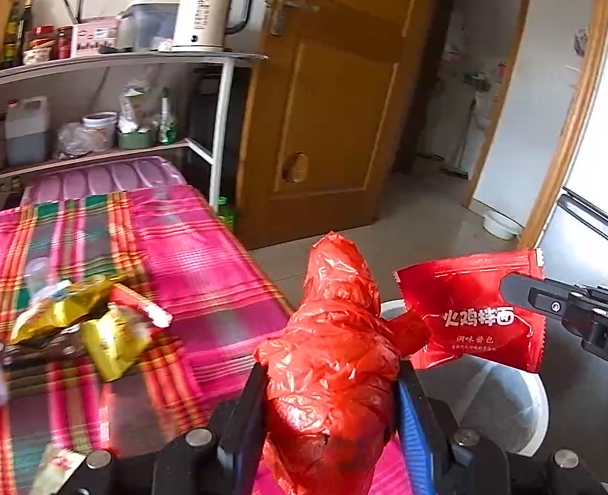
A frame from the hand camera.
[INFO] which farther point (342, 62) vs point (56, 318): point (342, 62)
[INFO] point (319, 30) camera depth (mm): 1026
[INFO] point (418, 465) depth (from camera) (mm): 72
[INFO] point (479, 175) depth estimate (mm): 2350
[INFO] viewer distance to point (323, 160) (mm): 1360
[INFO] depth reading for point (91, 157) (mm): 975
